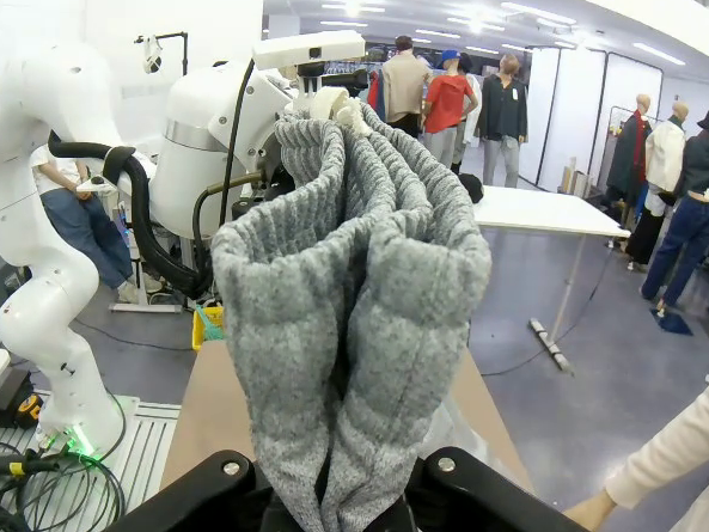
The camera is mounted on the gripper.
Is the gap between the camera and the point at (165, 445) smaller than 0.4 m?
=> no
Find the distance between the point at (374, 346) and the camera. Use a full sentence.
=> Relative to the camera, the point at (374, 346) sits at a depth of 0.069 m.
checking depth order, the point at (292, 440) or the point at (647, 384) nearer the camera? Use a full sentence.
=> Between the point at (292, 440) and the point at (647, 384), the one more in the foreground is the point at (292, 440).
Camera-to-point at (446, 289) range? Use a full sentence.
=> Seen from the camera, the point at (446, 289) lies at a depth of 0.064 m.
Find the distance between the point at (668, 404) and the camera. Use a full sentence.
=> The range from the camera to the point at (668, 404) is 1.879 m.
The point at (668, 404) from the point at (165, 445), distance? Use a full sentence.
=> Measured in 3D, the distance from the point at (668, 404) to the point at (165, 445) is 2.445 m.
